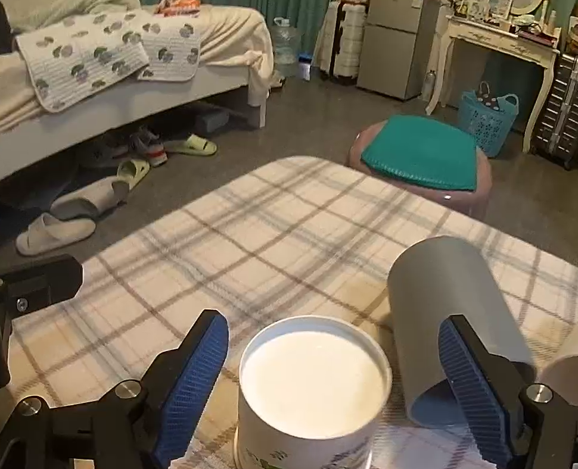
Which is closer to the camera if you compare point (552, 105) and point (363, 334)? Point (363, 334).
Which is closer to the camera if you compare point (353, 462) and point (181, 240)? Point (353, 462).
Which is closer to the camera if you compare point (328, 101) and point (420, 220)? Point (420, 220).
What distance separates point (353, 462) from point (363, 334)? Approx. 0.053 metres.
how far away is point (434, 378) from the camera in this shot Approx. 0.149 metres.
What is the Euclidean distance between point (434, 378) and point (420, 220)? Approx. 0.221 metres.
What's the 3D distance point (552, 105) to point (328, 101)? Approx. 1.469 metres.
